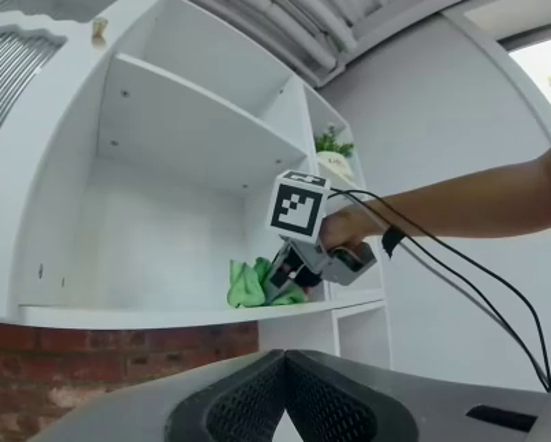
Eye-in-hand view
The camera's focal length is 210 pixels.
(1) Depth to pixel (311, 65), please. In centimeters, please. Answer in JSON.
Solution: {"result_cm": 111.8}
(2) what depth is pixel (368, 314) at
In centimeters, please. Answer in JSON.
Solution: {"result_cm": 54.0}
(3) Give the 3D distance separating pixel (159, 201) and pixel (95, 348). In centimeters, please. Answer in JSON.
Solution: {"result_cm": 33.8}
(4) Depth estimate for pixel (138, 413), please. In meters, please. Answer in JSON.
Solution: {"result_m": 0.043}
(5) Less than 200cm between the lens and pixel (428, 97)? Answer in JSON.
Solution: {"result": true}
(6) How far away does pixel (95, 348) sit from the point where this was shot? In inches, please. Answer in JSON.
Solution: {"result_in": 11.3}
